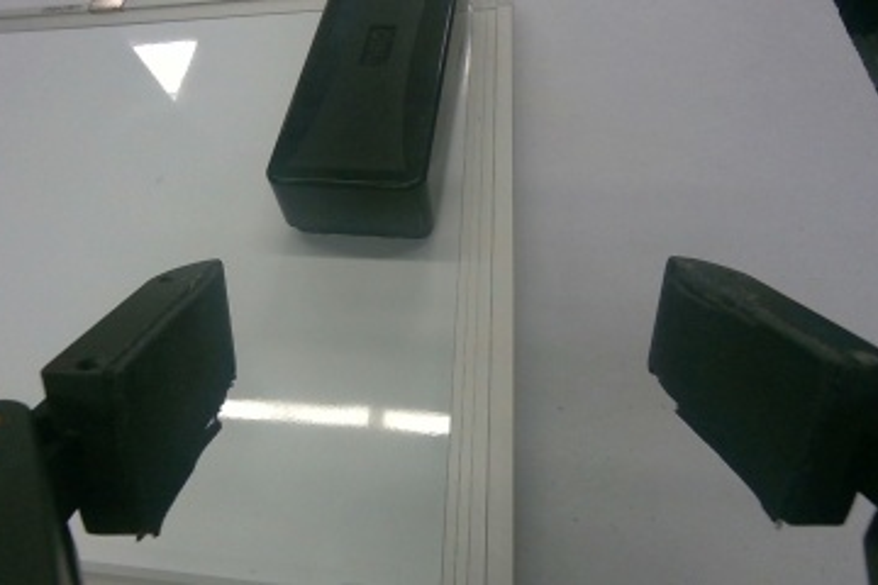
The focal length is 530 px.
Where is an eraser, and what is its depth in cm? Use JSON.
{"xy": [369, 110], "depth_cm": 16.9}
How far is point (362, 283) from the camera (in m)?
0.18
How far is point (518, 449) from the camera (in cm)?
14.8
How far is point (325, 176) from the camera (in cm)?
15.9
